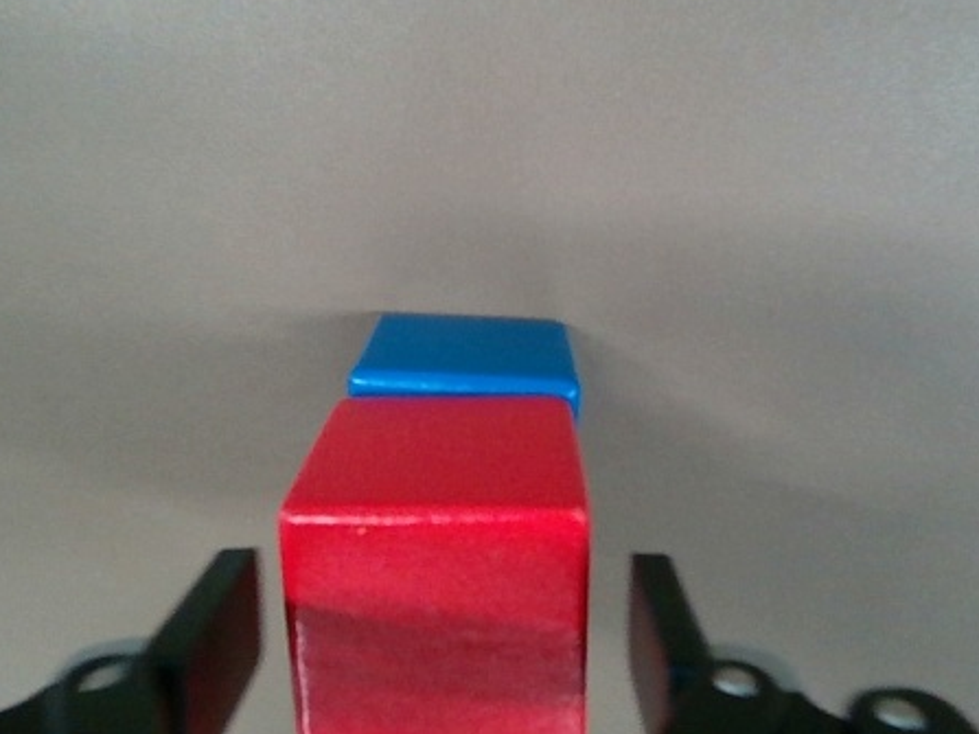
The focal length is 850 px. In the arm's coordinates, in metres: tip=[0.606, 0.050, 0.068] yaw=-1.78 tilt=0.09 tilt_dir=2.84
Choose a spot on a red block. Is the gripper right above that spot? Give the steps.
Red block: pixel (436, 597)
Where the gripper would land: (451, 592)
Error right in the picture: about 0.000 m
Error up in the picture: about 0.014 m
Picture right, in the arm's axes = (cos(yaw), sin(yaw)) = (cos(-1.78), sin(-1.78)) = (-0.208, -0.978)
Picture up, in the arm's axes = (-sin(yaw), cos(yaw)) = (0.978, -0.208)
Move = error right * picture right + error up * picture up = 0.000 * (-0.208, -0.978) + 0.014 * (0.978, -0.208) = (0.014, -0.003) m
New position = tip + move = (0.606, 0.050) + (0.014, -0.003) = (0.620, 0.047) m
Length of the move = sqrt(0.014^2 + (-0.003)^2) = 0.014 m
Lined up (within 0.02 m)? 0.014 < 0.02, so yes
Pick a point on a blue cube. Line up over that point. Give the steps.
Blue cube: pixel (467, 358)
Where the gripper would land: (451, 592)
Error right in the picture: about 0.003 m
Error up in the picture: about 0.035 m
Picture right, in the arm's axes = (cos(yaw), sin(yaw)) = (cos(-1.78), sin(-1.78)) = (-0.208, -0.978)
Picture up, in the arm's axes = (-sin(yaw), cos(yaw)) = (0.978, -0.208)
Move = error right * picture right + error up * picture up = 0.003 * (-0.208, -0.978) + 0.035 * (0.978, -0.208) = (0.034, -0.010) m
New position = tip + move = (0.606, 0.050) + (0.034, -0.010) = (0.640, 0.040) m
Length of the move = sqrt(0.034^2 + (-0.010)^2) = 0.035 m
Already lined up (within 0.02 m)? 0.035 >= 0.02, so no
